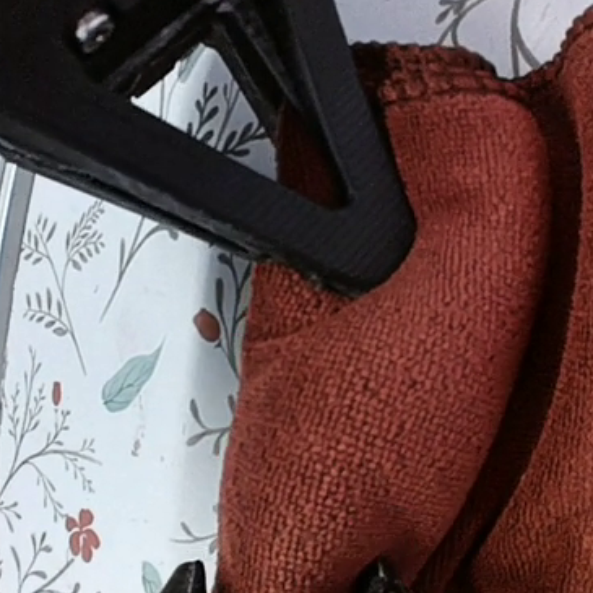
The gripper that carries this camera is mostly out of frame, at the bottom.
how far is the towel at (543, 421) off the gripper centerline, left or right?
The TCP must translate sideways to align with the towel at (543, 421), by 4.6 cm to the right.
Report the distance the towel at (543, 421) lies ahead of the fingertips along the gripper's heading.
To be level with the towel at (543, 421), the gripper must still advance 0.8 cm.
